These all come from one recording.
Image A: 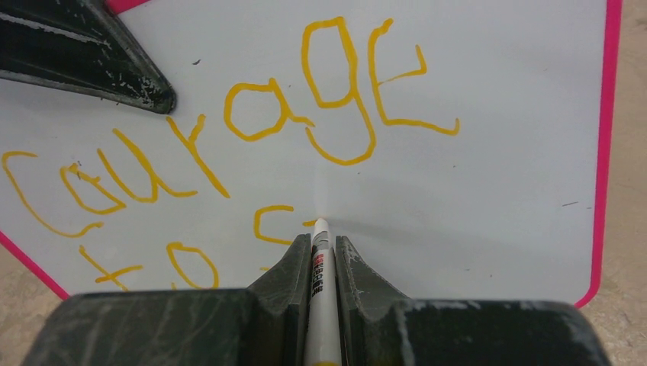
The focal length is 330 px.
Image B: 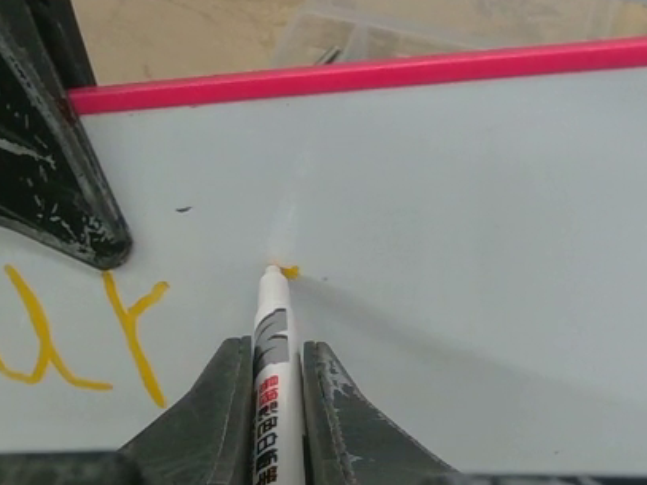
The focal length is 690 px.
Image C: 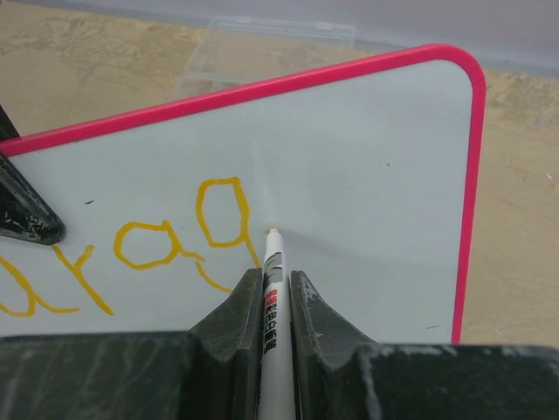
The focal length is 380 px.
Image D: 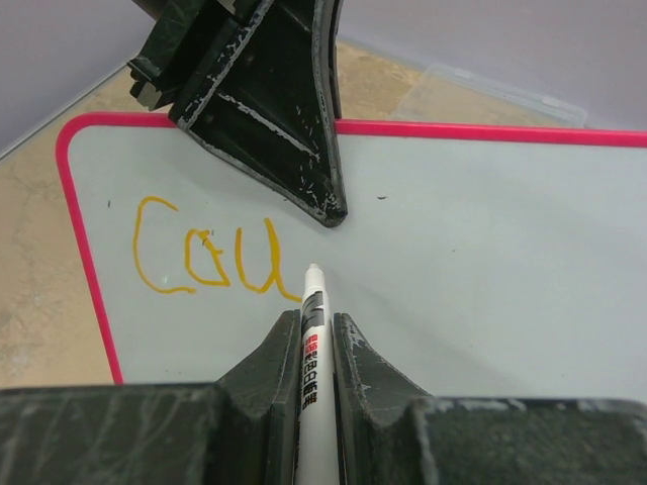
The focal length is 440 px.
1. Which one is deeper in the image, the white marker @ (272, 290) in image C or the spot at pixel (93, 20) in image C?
The spot at pixel (93, 20) in image C.
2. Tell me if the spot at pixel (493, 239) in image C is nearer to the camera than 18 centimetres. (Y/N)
N.
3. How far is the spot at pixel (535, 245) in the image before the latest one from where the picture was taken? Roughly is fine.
38 centimetres.
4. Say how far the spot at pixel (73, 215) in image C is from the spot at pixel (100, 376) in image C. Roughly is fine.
17 centimetres.
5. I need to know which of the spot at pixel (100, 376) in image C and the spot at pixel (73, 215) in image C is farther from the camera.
The spot at pixel (73, 215) in image C.
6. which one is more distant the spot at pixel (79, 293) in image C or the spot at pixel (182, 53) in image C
The spot at pixel (182, 53) in image C.
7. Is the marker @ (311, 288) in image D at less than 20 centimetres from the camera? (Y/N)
Y.
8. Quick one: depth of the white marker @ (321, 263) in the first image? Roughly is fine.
12 centimetres.
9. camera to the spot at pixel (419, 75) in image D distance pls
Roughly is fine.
59 centimetres.
